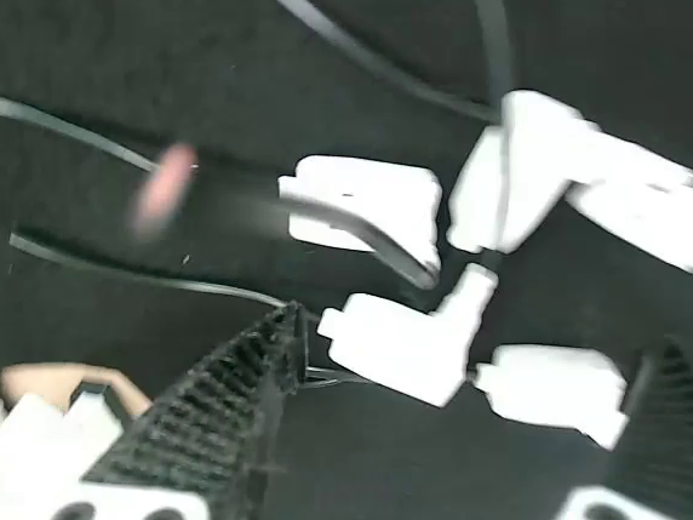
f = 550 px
Between the point at x=388, y=406 and the point at x=147, y=171, the more distant from the lens is the point at x=388, y=406.
Between the point at x=255, y=315 and the point at x=641, y=147, the more distant from the lens is the point at x=255, y=315.
Between the point at x=463, y=28 and the point at x=153, y=280, the more distant from the lens is the point at x=153, y=280.
From the viewpoint of this photo, the point at x=307, y=412 is 10 inches away.
The point at x=153, y=280 and the point at x=307, y=412 are 4 inches apart.
